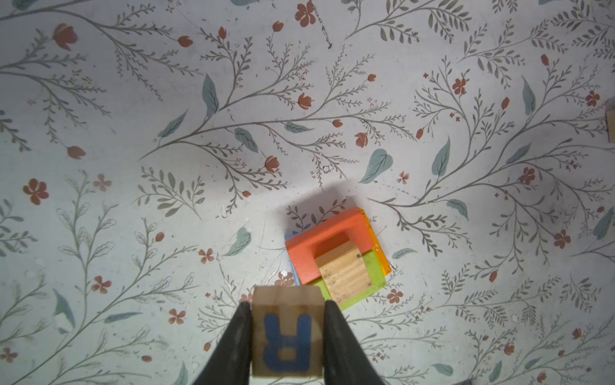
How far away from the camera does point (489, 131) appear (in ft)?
0.635

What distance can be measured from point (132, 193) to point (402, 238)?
22.8 centimetres

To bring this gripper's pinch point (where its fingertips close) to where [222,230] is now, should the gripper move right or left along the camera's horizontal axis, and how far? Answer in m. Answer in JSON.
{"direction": "left", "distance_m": 0.054}

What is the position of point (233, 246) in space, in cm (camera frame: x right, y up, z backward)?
(-4.7, -4.3, -17.9)

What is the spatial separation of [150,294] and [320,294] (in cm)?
15.7

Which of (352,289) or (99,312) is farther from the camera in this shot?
(99,312)

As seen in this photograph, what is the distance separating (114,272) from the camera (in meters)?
0.171

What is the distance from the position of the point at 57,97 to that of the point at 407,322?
1.103ft

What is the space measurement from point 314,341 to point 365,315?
0.460ft

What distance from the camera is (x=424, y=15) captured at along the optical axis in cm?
17.6

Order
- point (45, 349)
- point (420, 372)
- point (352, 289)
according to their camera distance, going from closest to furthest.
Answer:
point (352, 289)
point (45, 349)
point (420, 372)

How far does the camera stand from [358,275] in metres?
0.147

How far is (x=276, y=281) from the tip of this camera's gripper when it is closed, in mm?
96

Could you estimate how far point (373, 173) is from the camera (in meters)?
0.186

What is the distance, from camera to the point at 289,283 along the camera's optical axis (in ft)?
0.617

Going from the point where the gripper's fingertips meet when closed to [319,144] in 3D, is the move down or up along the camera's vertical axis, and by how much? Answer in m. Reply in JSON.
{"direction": "up", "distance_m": 0.086}

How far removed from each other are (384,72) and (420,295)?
0.627 ft

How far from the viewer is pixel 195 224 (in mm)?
174

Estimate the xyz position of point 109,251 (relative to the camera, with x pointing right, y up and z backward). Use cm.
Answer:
(-14.1, -4.5, -16.9)

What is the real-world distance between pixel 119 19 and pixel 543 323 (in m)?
0.457

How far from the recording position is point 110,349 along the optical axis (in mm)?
178

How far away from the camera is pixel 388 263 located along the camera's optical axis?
0.181 metres

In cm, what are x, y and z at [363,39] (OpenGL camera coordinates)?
(6.0, 11.3, -17.3)

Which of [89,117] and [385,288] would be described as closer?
[89,117]

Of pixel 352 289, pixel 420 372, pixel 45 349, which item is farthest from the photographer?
pixel 420 372

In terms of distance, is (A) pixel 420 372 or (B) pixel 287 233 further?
(A) pixel 420 372

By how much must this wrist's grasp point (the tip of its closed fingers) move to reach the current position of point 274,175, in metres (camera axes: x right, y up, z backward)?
(-0.011, 0.062, -0.083)
